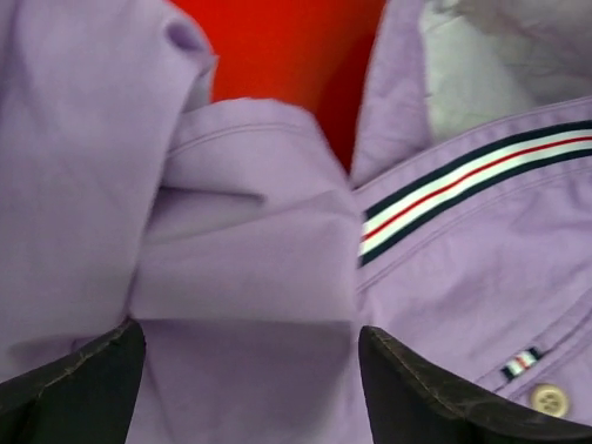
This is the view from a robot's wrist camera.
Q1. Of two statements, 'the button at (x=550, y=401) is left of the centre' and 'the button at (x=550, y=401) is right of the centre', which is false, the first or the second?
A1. the first

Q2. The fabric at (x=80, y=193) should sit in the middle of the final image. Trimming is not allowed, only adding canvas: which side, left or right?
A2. left

